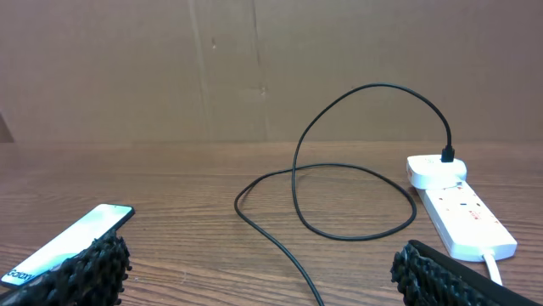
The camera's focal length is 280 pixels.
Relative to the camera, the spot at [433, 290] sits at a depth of eight centimetres.
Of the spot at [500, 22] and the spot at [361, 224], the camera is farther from the spot at [500, 22].
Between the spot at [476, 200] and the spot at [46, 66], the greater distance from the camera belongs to the spot at [46, 66].
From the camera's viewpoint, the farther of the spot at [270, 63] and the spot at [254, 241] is the spot at [270, 63].
